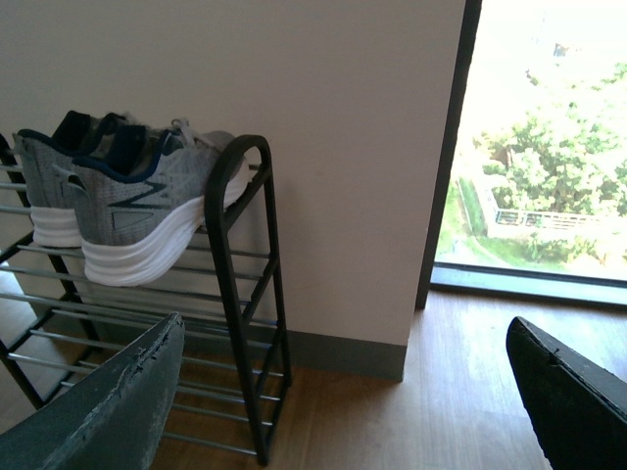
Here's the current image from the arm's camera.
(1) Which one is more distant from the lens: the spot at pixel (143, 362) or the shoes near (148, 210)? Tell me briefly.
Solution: The shoes near (148, 210) is more distant.
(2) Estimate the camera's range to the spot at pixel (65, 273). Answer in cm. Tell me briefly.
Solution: Around 79.3 centimetres.
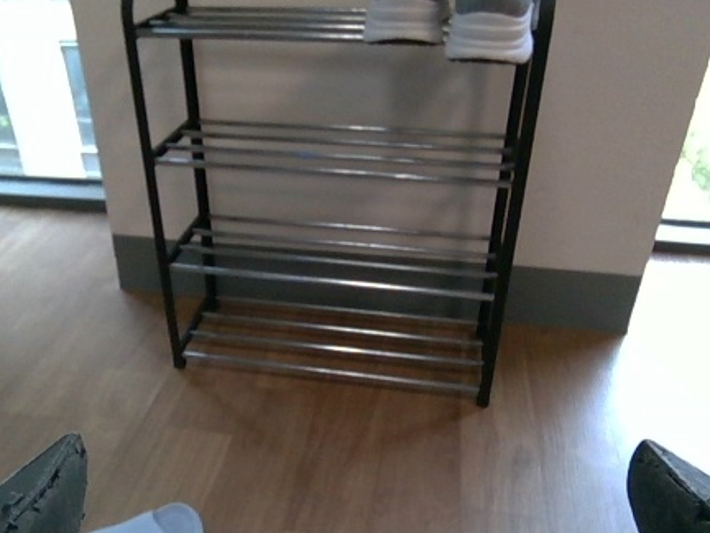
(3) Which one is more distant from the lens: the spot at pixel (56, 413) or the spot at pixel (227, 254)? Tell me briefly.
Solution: The spot at pixel (227, 254) is more distant.
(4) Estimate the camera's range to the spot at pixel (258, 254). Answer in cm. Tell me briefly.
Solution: Around 113.2 centimetres.
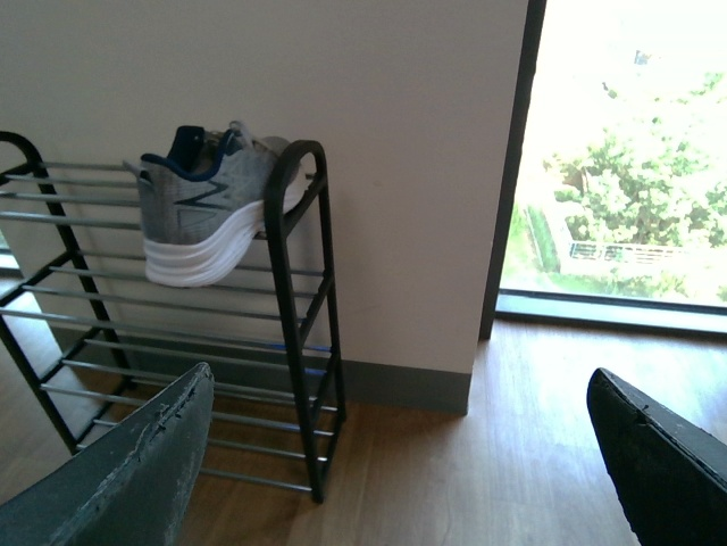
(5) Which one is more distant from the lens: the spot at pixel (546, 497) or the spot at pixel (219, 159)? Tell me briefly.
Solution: The spot at pixel (546, 497) is more distant.
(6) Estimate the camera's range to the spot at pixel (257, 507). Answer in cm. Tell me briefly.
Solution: Around 76.1 centimetres.
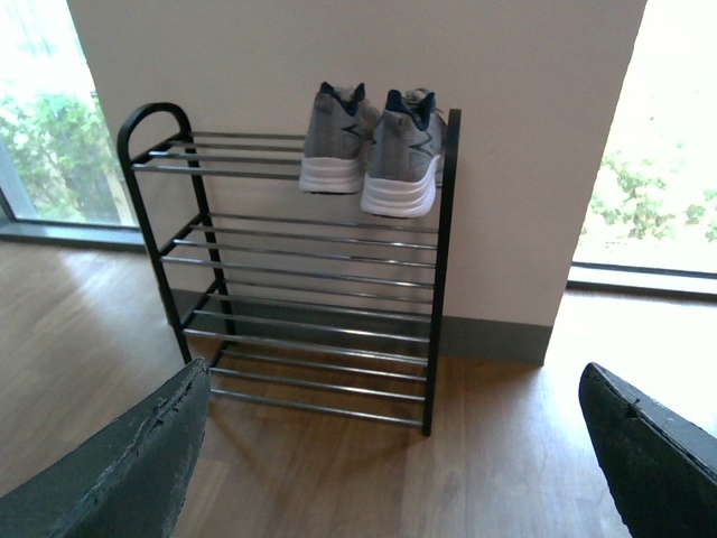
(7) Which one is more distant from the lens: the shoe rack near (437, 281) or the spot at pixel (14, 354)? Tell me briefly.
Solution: The spot at pixel (14, 354) is more distant.
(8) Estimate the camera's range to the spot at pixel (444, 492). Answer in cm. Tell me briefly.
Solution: Around 75.0 centimetres.
